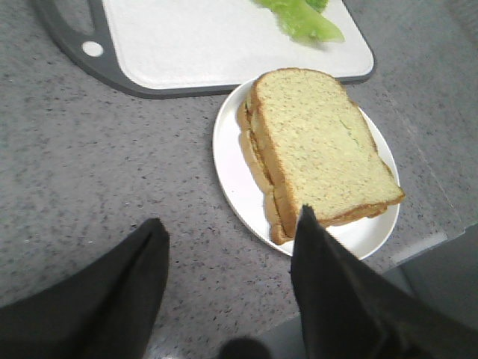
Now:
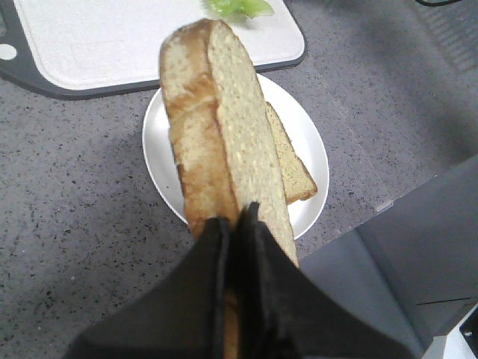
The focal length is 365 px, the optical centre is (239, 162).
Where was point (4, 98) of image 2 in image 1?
[86, 91]
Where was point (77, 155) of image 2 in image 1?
[149, 151]
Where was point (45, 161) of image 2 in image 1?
[118, 154]
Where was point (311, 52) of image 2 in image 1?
[379, 70]
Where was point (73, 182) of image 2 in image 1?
[143, 177]
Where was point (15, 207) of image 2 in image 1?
[86, 197]
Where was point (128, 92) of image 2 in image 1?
[200, 95]
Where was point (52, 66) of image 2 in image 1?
[132, 65]
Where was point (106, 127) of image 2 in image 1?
[177, 127]
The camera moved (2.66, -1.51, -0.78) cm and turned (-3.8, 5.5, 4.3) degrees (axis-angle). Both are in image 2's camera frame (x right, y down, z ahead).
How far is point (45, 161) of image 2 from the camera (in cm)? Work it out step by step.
Same point in image 1: (118, 154)
Lens distortion: small
With the camera's turn undone = (118, 154) rotated by (3.8, -5.5, -4.3) degrees = (76, 140)
Shift in x = 76 - 45 = 31 px
Pixels from centre = 76 - 239 = -163 px
Depth = (focal length × move right - pixels from centre × move ahead) / shift = (365 × 2.66 - (-163) × (-0.78)) / 31 = (970.9 - 127.14) / 31 = 843.76 / 31 = 27.2 cm
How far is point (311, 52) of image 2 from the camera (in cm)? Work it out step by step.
Same point in image 1: (379, 70)
Lens distortion: small
With the camera's turn undone = (379, 70) rotated by (3.8, -5.5, -4.3) degrees = (334, 38)
Shift in x = 334 - 311 = 23 px
Pixels from centre = 334 - 239 = 95 px
Depth = (focal length × move right - pixels from centre × move ahead) / shift = (365 × 2.66 - 95 × (-0.78)) / 23 = (970.9 - (-74.1)) / 23 = 1045 / 23 = 45.4 cm
